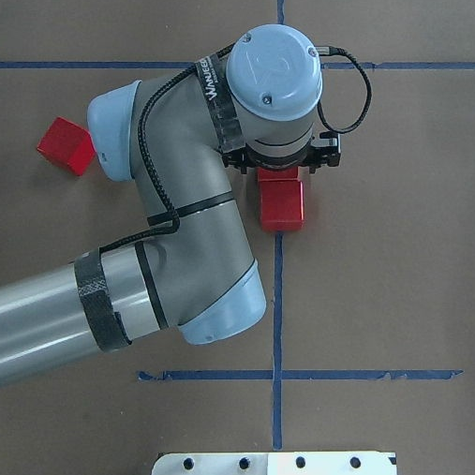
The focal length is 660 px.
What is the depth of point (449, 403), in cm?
74.9
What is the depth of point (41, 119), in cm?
86.2
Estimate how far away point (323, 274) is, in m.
0.797
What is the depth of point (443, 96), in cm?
88.6
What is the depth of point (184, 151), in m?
0.523
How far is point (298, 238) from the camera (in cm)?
81.6
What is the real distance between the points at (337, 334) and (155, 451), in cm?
24.0
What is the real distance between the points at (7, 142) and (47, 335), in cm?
43.7
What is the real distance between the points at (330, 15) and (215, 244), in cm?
49.5
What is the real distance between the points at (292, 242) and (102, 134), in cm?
35.4
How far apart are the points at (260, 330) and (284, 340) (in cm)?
3.0
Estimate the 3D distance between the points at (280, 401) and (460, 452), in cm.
20.8
